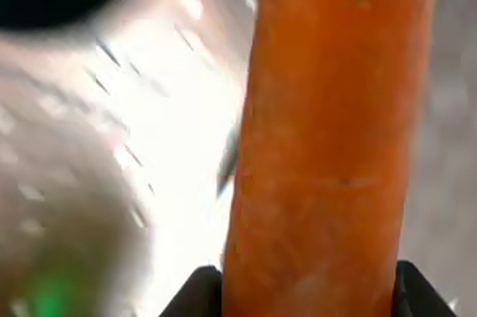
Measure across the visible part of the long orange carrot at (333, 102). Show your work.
Real size ≈ 2.4 cm
Edge pixels: (248, 93), (416, 112)
Size in pixels = sqrt((416 - 248)^2 + (112 - 93)^2) = 169 px
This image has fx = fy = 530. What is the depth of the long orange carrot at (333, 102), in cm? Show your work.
Distance = focal length * real size / size in pixels = 530 * 2.4 / 169 = 7.5 cm
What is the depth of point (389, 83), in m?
0.07
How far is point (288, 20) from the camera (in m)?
0.07
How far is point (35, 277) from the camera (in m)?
0.18
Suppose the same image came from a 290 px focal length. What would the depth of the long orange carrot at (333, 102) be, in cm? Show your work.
Distance = focal length * real size / size in pixels = 290 * 2.4 / 169 = 4.1 cm
